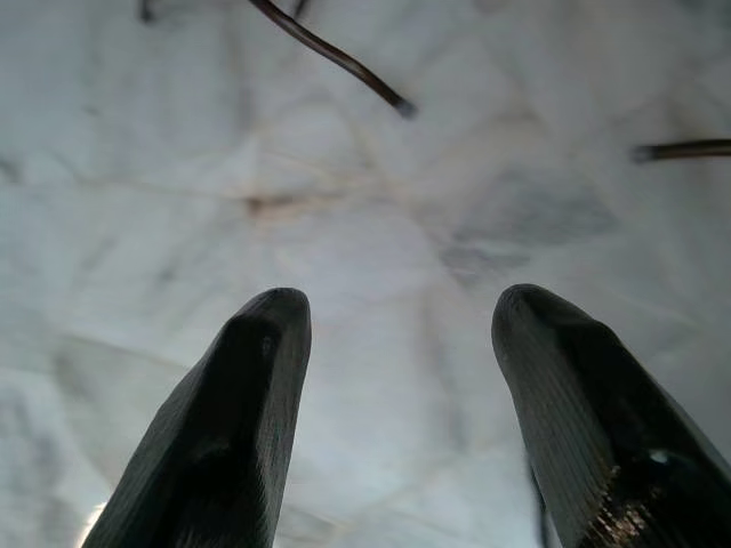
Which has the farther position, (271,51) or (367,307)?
(271,51)

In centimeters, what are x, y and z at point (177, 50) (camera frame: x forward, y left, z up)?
(96.4, 41.2, 47.0)

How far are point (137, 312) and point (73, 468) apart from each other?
1.062ft

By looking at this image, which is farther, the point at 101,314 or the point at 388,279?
the point at 101,314

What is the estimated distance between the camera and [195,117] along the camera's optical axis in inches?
36.26

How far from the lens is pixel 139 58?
990mm

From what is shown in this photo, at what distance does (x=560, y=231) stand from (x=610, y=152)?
16.4 cm

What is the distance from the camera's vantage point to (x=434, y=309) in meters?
0.763

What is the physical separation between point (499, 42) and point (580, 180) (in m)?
0.287

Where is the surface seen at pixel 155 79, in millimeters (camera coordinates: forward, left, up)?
(967, 460, 411)

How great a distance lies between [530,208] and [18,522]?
3.749 feet

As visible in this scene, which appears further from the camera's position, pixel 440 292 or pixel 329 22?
pixel 329 22

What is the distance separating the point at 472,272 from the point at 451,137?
0.242 m

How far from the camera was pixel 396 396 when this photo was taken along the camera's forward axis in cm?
74.0

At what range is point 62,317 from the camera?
0.936m

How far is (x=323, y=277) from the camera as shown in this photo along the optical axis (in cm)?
80.8

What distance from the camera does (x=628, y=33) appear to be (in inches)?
31.50

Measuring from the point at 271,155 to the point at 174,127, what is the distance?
23.7 centimetres

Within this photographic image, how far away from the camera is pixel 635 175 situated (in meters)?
0.786

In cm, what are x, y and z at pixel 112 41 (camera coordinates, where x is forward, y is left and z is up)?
(102.3, 58.4, 52.0)

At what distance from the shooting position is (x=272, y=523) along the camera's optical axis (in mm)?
72
